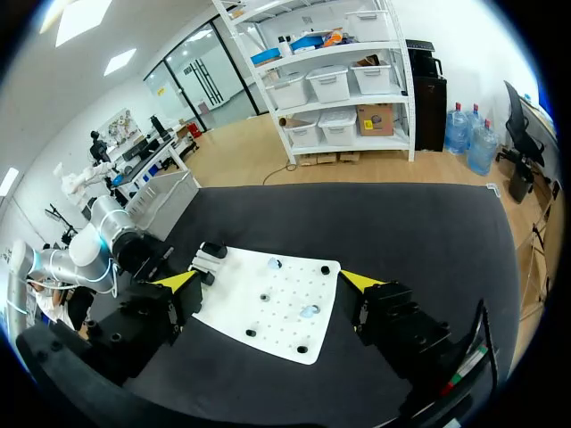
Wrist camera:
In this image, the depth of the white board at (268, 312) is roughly 0.25 m.
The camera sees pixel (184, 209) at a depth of 0.55 m.
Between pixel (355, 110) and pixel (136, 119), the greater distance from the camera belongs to pixel (136, 119).
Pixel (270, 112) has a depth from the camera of 1.46 m.
